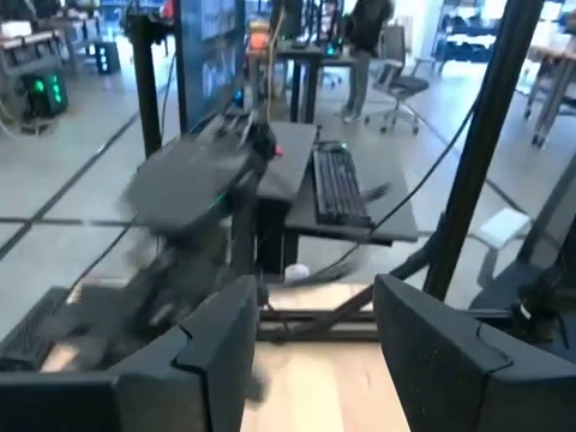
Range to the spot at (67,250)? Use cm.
231.5 cm, roughly.
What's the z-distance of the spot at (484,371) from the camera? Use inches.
I'd say 2.3 in.
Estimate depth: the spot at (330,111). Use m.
It's roughly 4.634 m from the lens.
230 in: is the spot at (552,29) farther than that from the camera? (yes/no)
no
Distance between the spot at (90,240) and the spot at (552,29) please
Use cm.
It's about 498.1 cm.
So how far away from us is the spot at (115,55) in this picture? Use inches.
210.2 in or so.
